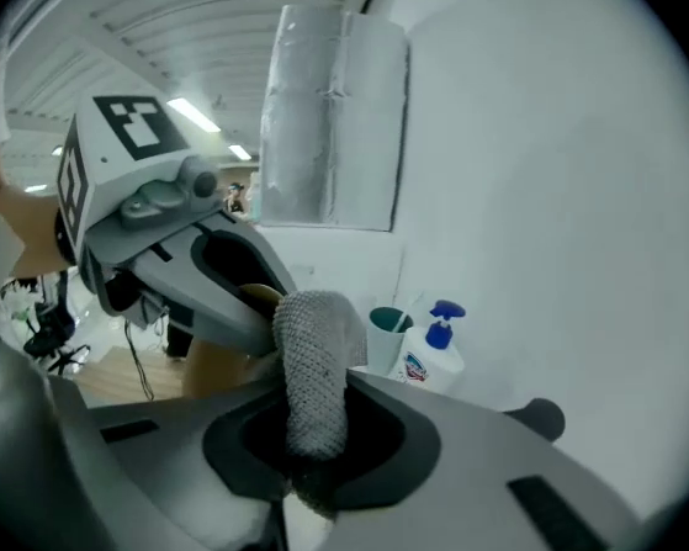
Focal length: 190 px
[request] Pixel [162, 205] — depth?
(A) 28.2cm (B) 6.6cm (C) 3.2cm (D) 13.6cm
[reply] (B) 6.6cm
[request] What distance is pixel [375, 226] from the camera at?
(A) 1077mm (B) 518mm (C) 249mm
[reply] (B) 518mm
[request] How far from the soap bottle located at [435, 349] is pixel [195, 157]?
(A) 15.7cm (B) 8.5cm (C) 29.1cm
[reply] (C) 29.1cm
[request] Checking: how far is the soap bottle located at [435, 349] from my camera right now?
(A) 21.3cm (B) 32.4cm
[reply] (A) 21.3cm
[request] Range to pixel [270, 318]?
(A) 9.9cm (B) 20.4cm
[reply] (A) 9.9cm
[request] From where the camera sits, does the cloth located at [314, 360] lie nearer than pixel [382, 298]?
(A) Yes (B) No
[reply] (A) Yes
